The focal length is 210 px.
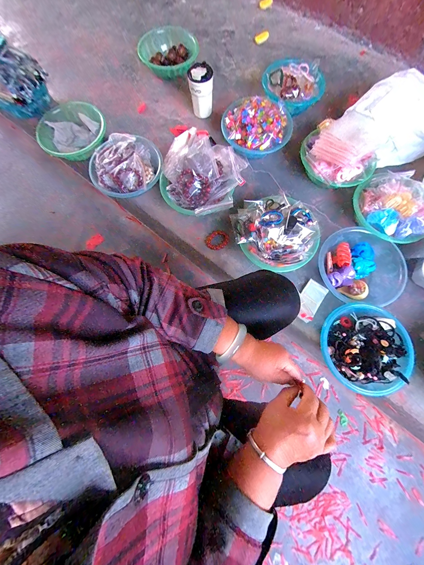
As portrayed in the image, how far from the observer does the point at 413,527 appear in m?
0.679

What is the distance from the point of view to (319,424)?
0.291 meters

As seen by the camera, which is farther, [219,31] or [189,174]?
[219,31]

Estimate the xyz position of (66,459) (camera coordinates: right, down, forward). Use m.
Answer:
(-0.096, 0.116, 0.138)

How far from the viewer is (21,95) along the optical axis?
33.04 inches

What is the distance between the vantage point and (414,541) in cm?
67.3

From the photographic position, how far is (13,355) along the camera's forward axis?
15.3cm

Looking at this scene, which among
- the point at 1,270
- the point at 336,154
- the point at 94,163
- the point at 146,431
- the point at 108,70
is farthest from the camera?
the point at 108,70

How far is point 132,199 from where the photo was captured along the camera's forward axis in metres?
0.748

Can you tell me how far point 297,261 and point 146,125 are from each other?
77.6 centimetres

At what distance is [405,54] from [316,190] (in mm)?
755

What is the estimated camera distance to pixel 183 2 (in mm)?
1105

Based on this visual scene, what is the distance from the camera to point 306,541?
2.150 feet

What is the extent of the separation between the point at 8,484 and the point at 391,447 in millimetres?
1036

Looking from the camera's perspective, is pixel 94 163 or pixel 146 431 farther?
pixel 94 163

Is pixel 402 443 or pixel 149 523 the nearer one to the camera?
pixel 149 523

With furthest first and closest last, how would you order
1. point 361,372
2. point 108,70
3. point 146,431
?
point 108,70, point 361,372, point 146,431

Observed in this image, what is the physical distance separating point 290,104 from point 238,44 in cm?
51.8

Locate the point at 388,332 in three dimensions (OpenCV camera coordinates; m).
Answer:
(0.479, 0.137, 0.575)

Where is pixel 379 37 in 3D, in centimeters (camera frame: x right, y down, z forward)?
(70.6, -103.1, 88.9)

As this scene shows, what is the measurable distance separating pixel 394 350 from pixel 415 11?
131.6cm

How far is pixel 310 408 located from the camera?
0.962 feet

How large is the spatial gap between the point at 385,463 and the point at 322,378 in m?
0.321
